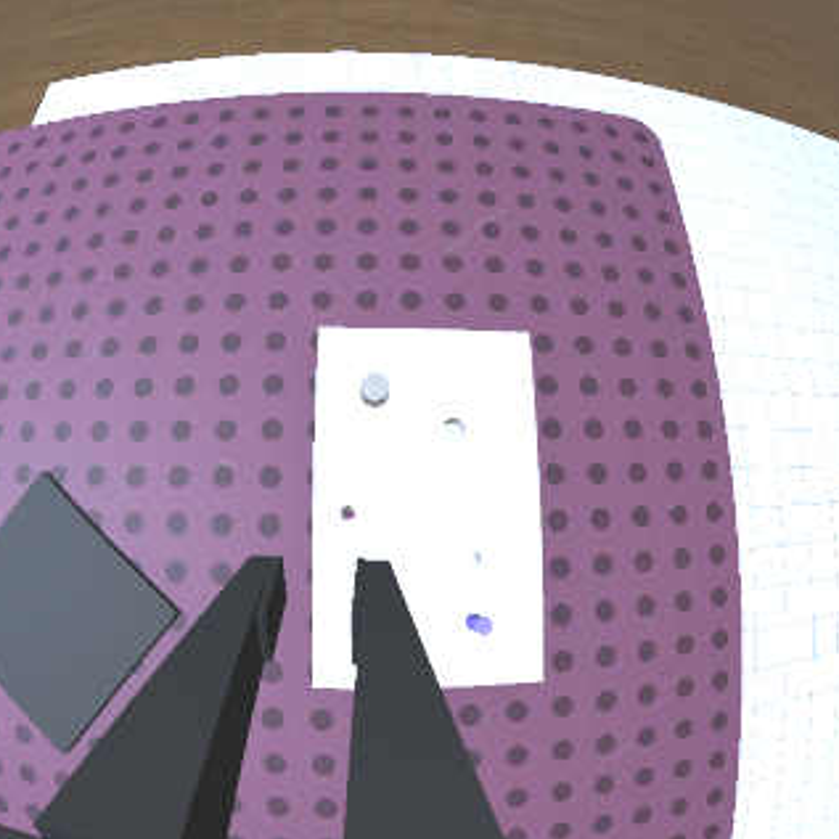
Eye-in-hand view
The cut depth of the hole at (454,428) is 0.8 cm.
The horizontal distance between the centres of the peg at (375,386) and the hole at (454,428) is 3.2 cm.
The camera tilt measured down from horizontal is 74 degrees.
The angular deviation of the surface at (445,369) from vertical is 90 degrees.
